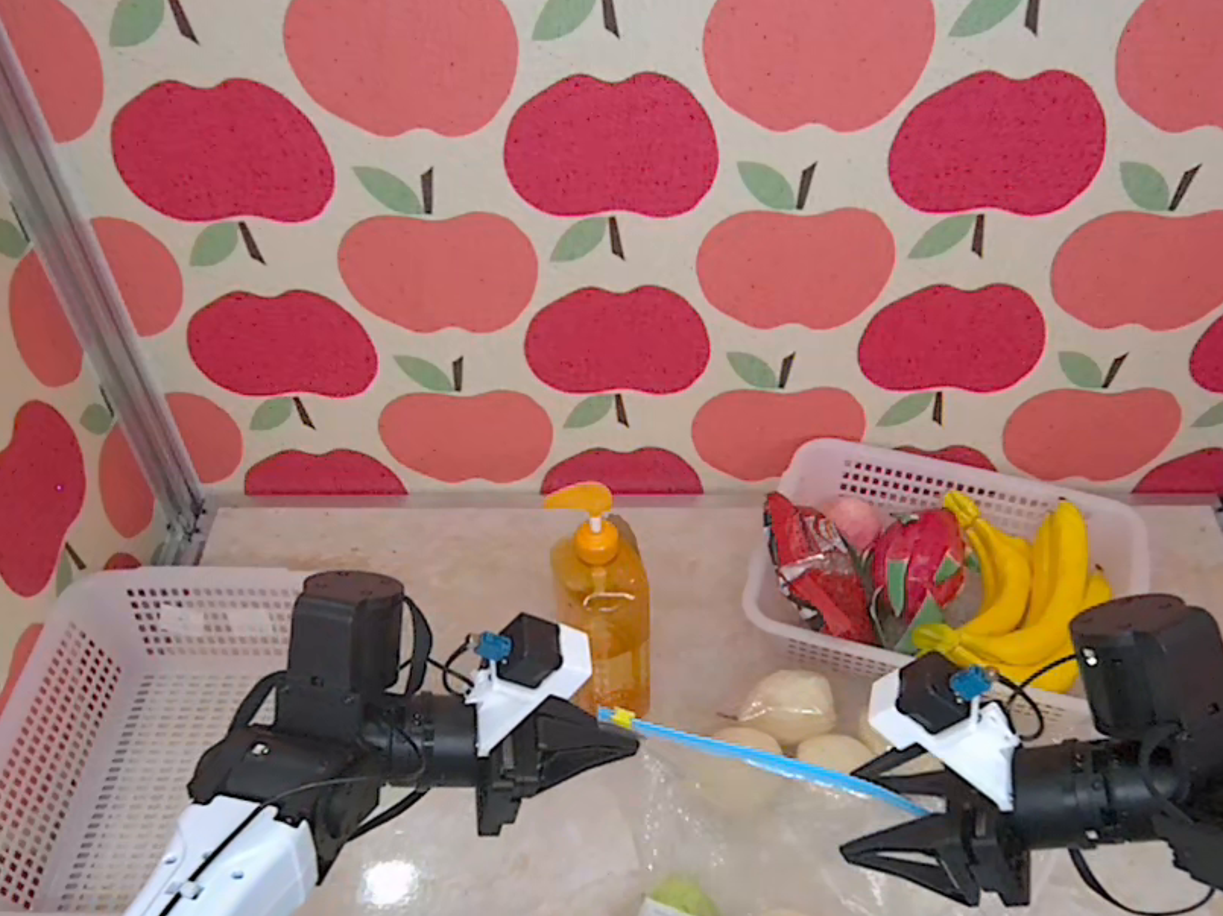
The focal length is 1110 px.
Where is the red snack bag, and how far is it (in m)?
(812, 562), 1.016 m
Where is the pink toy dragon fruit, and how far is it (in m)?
(924, 573), 1.066 m
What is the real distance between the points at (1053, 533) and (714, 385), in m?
0.371
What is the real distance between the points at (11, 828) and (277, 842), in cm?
51.2
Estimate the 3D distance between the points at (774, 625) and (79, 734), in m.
0.633
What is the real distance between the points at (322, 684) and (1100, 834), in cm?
42.7
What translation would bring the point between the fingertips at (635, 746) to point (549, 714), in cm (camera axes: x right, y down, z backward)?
-5.2, -2.4, 3.5
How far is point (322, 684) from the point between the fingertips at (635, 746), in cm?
20.4
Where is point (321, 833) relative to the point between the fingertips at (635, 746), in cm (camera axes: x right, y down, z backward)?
-15.9, 2.6, 14.6
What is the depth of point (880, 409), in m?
1.191
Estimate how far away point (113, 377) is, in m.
1.107
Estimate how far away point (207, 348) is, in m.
1.119
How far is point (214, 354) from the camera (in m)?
1.122
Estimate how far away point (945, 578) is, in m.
1.068
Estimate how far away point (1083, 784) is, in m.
0.585
